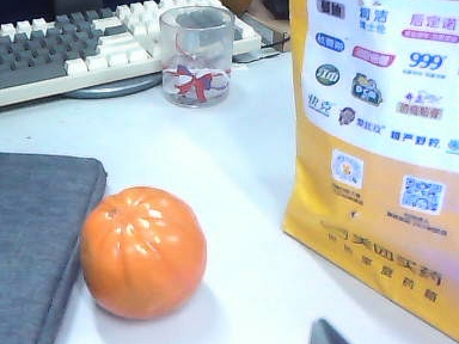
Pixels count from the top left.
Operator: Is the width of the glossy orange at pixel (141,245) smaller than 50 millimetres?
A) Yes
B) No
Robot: B
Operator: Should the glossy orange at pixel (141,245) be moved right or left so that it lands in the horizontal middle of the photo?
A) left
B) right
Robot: B
